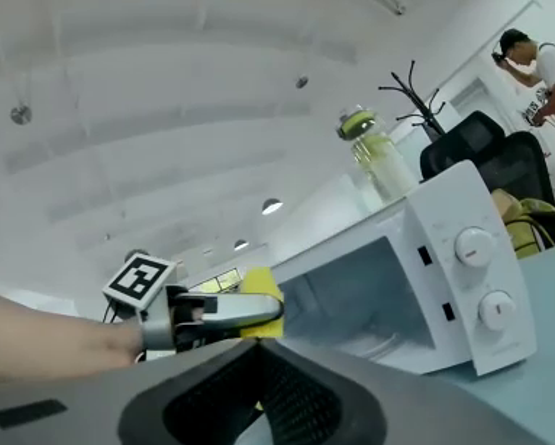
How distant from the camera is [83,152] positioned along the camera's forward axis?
240.2 centimetres

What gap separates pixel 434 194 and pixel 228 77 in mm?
3371

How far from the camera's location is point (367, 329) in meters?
0.393

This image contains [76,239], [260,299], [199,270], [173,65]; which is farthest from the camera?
[199,270]

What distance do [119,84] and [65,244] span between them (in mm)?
3750

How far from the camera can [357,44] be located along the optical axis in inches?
119.49

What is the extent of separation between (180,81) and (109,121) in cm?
108.8

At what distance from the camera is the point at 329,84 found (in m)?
3.853

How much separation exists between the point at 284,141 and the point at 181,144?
7.953 feet

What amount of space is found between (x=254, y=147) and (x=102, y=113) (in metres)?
3.002

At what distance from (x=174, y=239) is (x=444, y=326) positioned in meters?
6.650

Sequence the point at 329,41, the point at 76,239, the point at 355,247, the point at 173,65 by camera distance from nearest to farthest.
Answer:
1. the point at 355,247
2. the point at 173,65
3. the point at 329,41
4. the point at 76,239

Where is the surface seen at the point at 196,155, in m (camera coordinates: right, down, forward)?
(-1.532, -1.274, 3.902)

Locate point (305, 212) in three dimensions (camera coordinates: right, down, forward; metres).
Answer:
(0.782, -0.286, 6.186)

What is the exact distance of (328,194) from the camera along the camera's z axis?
17.640 ft

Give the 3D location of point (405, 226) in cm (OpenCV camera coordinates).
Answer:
(15.0, 0.5, 24.0)

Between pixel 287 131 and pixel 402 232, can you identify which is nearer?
pixel 402 232

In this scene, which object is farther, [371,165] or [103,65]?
[103,65]

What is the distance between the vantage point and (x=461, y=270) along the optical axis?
183 mm

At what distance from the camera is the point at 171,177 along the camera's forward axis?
13.202 ft

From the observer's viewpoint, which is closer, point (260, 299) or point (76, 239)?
point (260, 299)

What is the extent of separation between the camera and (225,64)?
2513 millimetres

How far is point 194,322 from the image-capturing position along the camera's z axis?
0.622 ft
